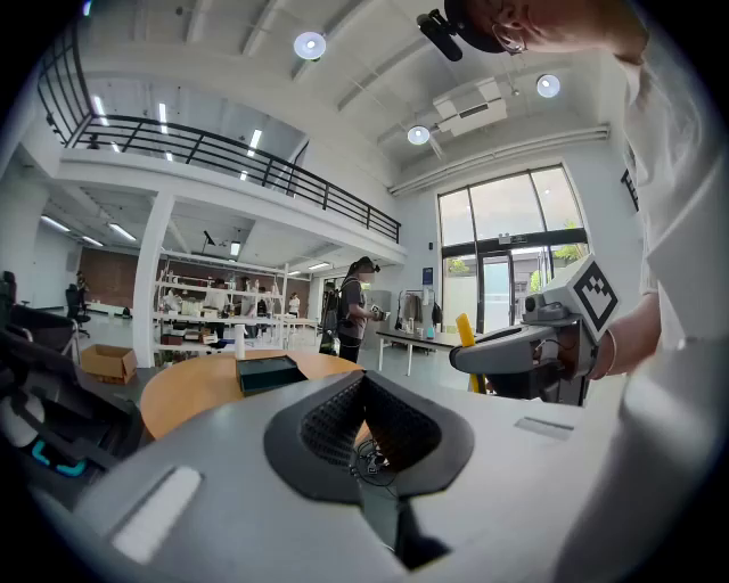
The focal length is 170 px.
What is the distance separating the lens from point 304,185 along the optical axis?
10.167 feet

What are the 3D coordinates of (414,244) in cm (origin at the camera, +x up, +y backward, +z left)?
(130.6, -477.0, -143.1)

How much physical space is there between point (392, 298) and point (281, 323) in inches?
128.72

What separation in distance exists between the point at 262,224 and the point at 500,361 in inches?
147.19

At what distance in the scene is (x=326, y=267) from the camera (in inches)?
219.63

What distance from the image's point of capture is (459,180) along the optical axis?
3867 mm

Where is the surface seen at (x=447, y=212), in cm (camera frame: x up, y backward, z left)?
(221.5, -441.9, -237.0)

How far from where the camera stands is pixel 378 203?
4672mm

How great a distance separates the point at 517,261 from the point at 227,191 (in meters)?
5.63

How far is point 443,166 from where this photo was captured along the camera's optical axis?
12.232ft

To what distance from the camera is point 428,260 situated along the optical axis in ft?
14.49

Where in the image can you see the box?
(264, 372)

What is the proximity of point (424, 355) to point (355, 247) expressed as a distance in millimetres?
2979

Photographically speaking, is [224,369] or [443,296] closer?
[224,369]

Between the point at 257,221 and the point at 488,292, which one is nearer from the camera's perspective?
the point at 257,221

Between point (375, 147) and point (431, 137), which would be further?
point (375, 147)

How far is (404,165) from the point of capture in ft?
16.14

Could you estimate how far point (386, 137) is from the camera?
3810 millimetres
